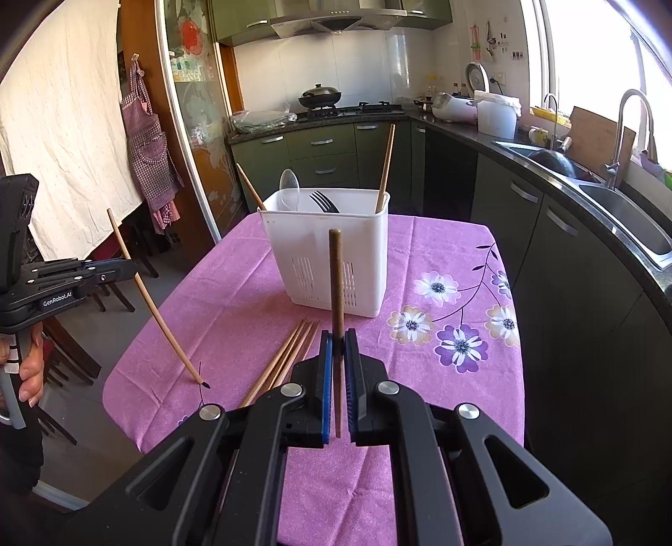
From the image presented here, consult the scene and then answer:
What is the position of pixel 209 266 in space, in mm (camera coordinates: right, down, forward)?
(-255, -21, 489)

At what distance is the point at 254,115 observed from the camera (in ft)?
5.038

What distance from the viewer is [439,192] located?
1.344 m

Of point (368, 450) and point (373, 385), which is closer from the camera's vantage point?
point (373, 385)

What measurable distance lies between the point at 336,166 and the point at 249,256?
57.26 inches

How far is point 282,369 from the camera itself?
11.74 inches

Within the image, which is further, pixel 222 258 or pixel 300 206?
pixel 222 258

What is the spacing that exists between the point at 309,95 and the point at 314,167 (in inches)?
22.00

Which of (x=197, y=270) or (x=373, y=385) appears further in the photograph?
(x=197, y=270)

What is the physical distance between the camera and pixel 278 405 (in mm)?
71

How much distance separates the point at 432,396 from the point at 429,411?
0.704 ft

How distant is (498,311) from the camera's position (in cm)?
31.6

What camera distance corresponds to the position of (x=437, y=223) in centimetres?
50.7

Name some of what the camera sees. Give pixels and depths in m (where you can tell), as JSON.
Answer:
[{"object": "spoon", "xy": [290, 185], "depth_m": 0.312}, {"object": "sink", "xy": [622, 219]}, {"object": "fork", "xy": [324, 202], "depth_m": 0.298}, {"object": "darker chopstick", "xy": [336, 286], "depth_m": 0.111}]

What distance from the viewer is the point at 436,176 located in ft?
4.344

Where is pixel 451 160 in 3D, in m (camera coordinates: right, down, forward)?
(0.577, -0.573, 1.087)

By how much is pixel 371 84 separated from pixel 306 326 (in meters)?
2.228

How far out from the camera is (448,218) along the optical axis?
1.280m
